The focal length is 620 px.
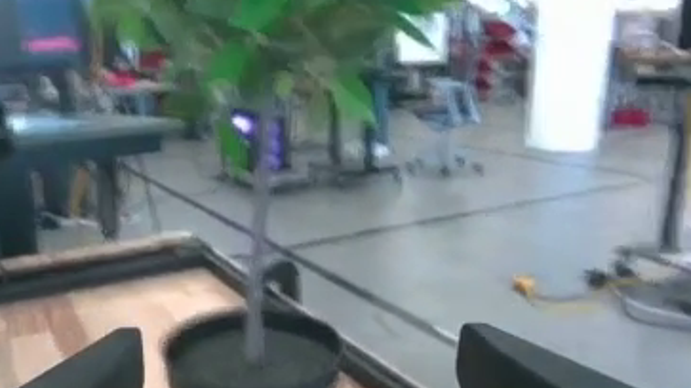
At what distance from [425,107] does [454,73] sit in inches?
15.63

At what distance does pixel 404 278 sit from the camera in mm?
3300

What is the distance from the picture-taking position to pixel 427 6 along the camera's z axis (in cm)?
35.4

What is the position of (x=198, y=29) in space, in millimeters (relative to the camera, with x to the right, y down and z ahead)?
(-74, -83, 309)

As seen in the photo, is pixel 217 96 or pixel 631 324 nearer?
pixel 217 96

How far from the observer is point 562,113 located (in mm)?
5868

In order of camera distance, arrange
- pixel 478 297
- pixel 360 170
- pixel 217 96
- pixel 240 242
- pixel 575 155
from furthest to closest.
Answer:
pixel 575 155 > pixel 360 170 > pixel 240 242 > pixel 478 297 > pixel 217 96

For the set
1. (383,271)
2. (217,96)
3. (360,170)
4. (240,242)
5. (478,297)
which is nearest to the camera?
(217,96)

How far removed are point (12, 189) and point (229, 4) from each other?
972mm

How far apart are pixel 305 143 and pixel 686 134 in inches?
126.52

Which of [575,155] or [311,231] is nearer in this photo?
[311,231]

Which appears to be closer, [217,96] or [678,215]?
[217,96]

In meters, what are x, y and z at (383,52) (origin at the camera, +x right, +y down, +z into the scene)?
(0.019, -0.077, 0.354)

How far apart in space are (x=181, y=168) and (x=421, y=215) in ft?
7.853

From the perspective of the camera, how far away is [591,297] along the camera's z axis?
310.6cm

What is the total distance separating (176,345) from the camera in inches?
16.16

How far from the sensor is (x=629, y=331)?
9.106 ft

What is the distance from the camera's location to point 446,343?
257.4 cm

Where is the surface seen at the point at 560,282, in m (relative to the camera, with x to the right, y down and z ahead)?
(1.060, 0.451, 3.283)

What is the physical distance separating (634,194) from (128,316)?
494.4cm

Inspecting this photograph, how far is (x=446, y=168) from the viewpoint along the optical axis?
5910mm

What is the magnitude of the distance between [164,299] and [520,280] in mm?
2779

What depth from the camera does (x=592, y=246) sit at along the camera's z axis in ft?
12.714
